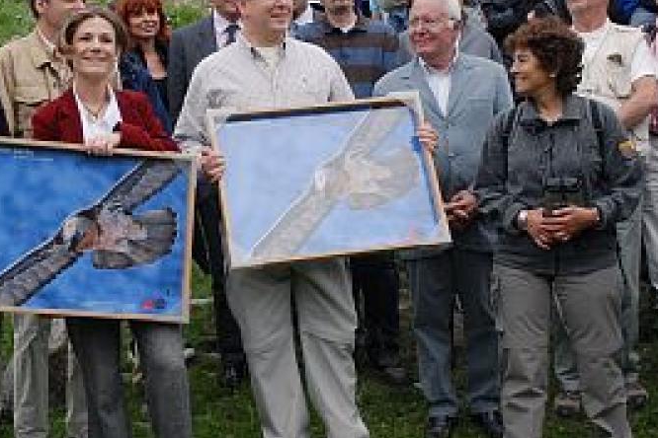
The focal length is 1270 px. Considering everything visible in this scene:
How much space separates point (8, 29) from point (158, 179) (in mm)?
9140

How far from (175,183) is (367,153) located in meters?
0.96

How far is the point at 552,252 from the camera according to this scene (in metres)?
6.01

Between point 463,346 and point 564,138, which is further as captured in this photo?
point 463,346

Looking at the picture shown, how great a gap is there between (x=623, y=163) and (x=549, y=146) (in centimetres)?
35

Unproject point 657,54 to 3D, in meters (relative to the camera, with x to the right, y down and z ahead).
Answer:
(1.87, -0.94, 7.37)

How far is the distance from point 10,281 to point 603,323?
2.71m

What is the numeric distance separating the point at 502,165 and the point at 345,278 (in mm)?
936

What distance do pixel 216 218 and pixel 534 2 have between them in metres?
3.06

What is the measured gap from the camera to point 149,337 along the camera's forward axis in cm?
579

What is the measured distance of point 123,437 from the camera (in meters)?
5.74

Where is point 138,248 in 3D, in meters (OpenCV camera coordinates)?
(-0.87, 0.13, 5.77)

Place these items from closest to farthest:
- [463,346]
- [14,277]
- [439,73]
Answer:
[14,277]
[439,73]
[463,346]

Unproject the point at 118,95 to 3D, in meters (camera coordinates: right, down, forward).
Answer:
(-0.99, -0.59, 5.91)

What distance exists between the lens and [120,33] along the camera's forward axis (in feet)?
20.4

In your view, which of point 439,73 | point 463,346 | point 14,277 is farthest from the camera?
point 463,346

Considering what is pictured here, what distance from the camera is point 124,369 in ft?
26.6

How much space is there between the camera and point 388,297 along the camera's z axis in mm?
7849

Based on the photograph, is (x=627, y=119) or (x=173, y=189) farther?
(x=627, y=119)

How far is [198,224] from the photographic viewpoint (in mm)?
7801

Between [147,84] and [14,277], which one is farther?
[147,84]

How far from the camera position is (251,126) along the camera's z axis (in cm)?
600

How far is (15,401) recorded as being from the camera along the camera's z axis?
258 inches
